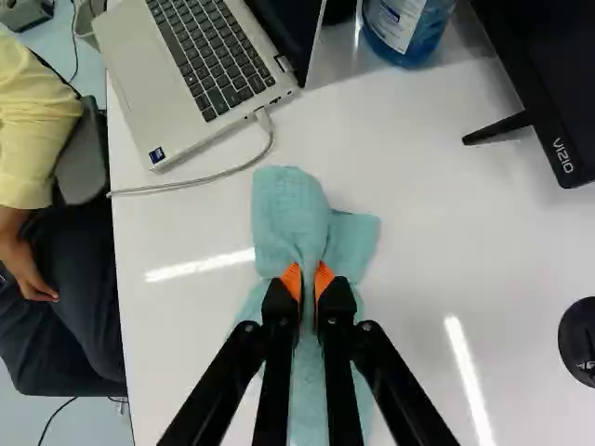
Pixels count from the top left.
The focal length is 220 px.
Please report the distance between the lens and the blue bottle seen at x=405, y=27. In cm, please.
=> Looks like 23.5cm.
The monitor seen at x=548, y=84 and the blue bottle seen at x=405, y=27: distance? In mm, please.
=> It comes to 147mm.
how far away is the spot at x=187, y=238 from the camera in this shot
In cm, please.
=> 26.4cm from the camera.
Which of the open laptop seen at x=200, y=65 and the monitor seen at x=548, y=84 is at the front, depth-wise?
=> The monitor, it seems.
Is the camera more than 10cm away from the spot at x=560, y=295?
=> yes
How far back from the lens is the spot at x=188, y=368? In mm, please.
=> That's 237mm.
